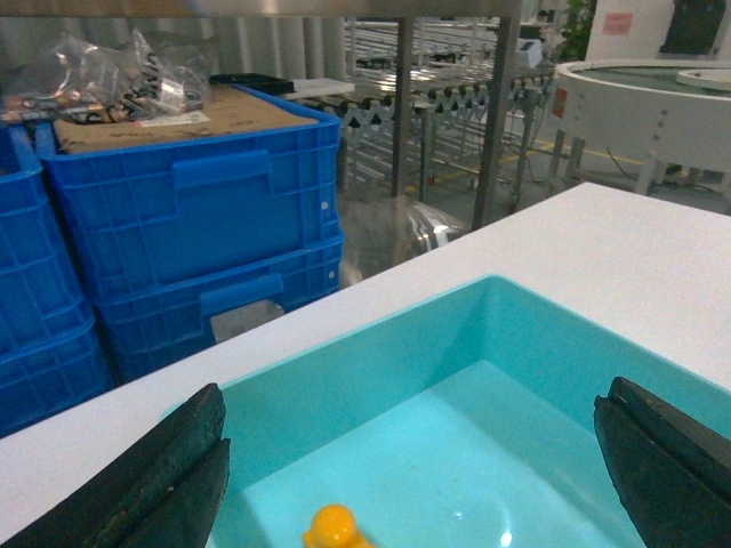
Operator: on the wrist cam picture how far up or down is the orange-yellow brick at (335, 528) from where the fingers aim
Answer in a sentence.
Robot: In the end effector's frame, the orange-yellow brick at (335, 528)'s up/down displacement from the approach line is 186 millimeters down.
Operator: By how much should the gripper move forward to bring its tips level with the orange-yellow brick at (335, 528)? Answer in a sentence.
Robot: To be level with the orange-yellow brick at (335, 528), the gripper must still advance 83 millimeters.
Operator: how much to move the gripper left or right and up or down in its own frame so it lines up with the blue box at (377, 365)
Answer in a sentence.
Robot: In gripper coordinates, pointing the fingers straight at the blue box at (377, 365) calls for a shift of 5 millimeters to the left and 182 millimeters down.
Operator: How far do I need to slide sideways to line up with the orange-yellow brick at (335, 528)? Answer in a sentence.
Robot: With respect to the gripper tips, the lateral displacement of the orange-yellow brick at (335, 528) is 31 millimeters to the left.
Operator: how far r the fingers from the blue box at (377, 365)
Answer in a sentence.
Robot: Distance from the claw tips to the blue box at (377, 365) is estimated at 287 millimeters.
